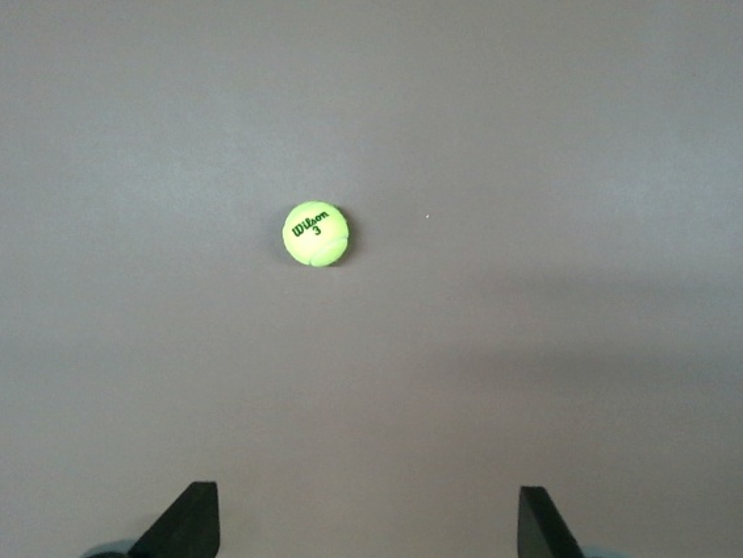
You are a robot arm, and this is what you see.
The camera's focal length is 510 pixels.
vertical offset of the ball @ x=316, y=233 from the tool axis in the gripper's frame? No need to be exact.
up by 12cm
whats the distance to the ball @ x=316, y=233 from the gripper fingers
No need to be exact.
39cm
